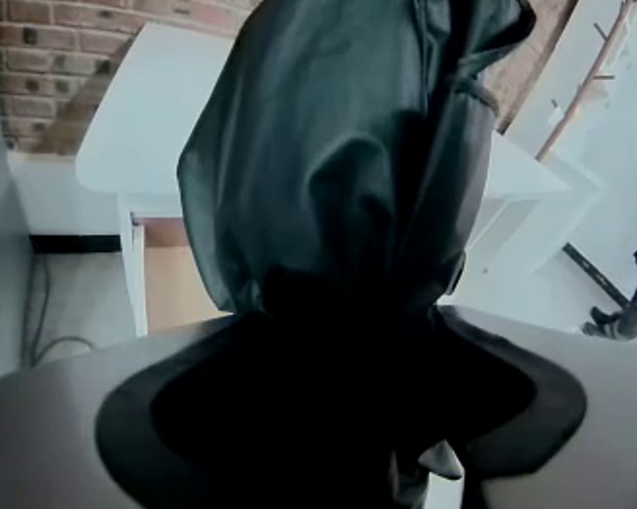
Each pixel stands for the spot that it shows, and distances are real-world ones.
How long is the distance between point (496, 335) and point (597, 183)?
1762 mm

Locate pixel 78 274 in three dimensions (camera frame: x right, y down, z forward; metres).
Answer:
(-0.760, 0.108, 0.827)

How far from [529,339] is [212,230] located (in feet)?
0.35

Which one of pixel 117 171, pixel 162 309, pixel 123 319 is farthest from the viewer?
pixel 123 319

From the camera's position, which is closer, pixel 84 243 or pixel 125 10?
pixel 125 10

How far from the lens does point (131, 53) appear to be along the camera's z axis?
1.084ft

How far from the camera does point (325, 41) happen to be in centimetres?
6.9

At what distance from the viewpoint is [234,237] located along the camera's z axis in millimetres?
95

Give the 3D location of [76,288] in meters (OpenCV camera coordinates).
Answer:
(-0.742, 0.147, 0.802)

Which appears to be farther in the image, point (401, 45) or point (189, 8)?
point (189, 8)

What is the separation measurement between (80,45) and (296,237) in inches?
30.52

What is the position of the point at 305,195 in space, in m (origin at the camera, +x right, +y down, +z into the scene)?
(-0.004, -0.017, 0.083)

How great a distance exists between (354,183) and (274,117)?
0.099 feet

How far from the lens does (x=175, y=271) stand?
42.0cm

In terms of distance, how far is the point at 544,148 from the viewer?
1.01 meters

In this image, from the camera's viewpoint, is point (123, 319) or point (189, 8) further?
point (123, 319)

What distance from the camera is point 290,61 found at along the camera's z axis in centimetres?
7.1

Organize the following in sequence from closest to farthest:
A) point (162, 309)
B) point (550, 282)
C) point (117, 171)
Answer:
point (117, 171), point (162, 309), point (550, 282)

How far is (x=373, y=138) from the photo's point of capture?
0.249ft

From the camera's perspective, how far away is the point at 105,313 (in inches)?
31.88

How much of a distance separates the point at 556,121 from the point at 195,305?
142.2cm

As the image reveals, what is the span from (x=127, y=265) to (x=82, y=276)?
2.386 ft

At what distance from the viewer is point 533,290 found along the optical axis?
1.57 m
